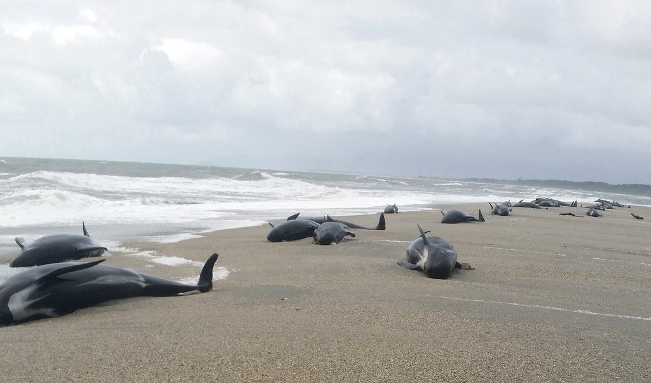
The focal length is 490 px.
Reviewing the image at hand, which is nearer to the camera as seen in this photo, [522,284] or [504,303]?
[504,303]

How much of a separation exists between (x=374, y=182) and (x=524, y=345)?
176ft

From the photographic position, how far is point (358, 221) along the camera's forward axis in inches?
544

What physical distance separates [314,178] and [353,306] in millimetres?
57177

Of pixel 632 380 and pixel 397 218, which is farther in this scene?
pixel 397 218

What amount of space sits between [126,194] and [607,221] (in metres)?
19.0

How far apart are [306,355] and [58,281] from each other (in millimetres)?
2510

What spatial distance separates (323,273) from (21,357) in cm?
349

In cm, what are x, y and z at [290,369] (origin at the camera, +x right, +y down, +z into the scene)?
(-19, 99, 270)

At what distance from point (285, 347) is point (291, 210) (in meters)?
15.0

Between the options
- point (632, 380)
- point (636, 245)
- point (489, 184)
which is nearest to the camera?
point (632, 380)

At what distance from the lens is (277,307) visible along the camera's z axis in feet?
13.7

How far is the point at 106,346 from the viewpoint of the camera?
3.12m

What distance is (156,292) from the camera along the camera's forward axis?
4680mm

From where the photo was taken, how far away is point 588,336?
11.6 ft

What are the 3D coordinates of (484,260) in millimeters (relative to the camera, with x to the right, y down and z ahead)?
(2302, 1001, 7082)

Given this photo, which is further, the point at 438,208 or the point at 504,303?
the point at 438,208

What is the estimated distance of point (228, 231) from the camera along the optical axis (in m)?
11.1

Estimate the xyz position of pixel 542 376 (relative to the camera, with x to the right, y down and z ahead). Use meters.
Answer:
(1.20, 1.03, 2.70)

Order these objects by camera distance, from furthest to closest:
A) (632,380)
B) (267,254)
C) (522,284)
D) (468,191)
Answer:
(468,191), (267,254), (522,284), (632,380)

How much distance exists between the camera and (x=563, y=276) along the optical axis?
6.06 meters

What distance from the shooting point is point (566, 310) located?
14.3ft

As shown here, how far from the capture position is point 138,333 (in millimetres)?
3400
